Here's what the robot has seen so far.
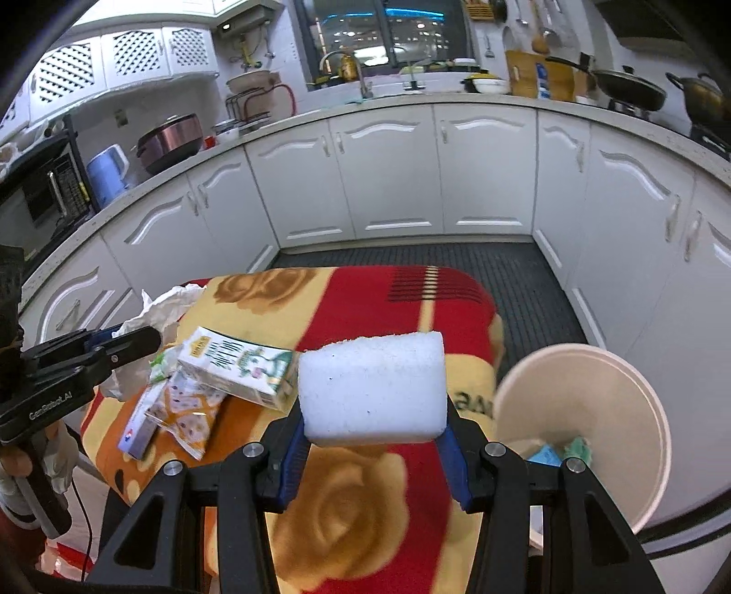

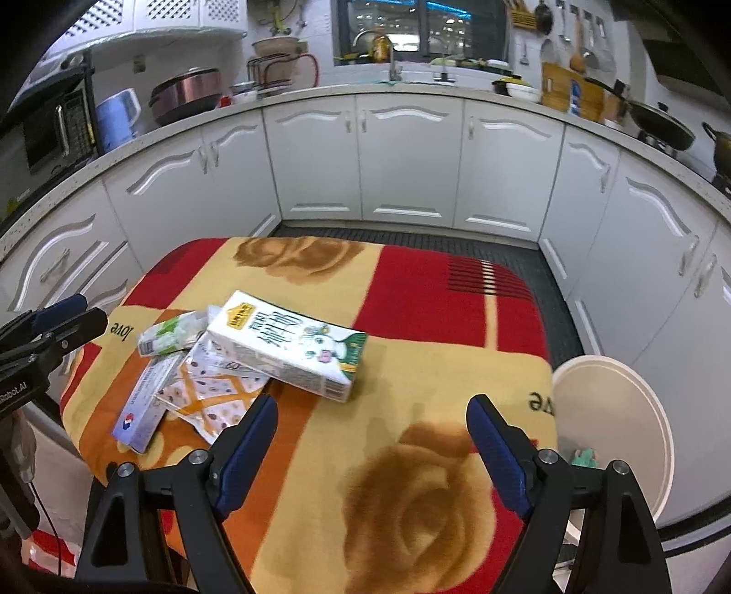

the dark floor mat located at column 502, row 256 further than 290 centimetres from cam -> no
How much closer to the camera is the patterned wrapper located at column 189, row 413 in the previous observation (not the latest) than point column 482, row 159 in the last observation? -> 79.2 centimetres
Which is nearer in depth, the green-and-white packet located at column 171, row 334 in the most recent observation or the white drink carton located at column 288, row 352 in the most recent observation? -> the white drink carton
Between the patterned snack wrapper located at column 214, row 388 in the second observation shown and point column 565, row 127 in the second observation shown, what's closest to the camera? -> the patterned snack wrapper located at column 214, row 388 in the second observation shown
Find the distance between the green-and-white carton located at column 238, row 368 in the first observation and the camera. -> around 23.0 centimetres
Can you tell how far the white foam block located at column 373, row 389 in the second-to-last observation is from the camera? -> around 9.6 centimetres
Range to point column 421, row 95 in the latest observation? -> around 85.6 centimetres
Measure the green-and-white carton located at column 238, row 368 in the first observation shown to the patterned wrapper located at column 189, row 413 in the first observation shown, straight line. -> around 7.0 centimetres
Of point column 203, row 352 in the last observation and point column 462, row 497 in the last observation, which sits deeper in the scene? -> point column 203, row 352 in the last observation
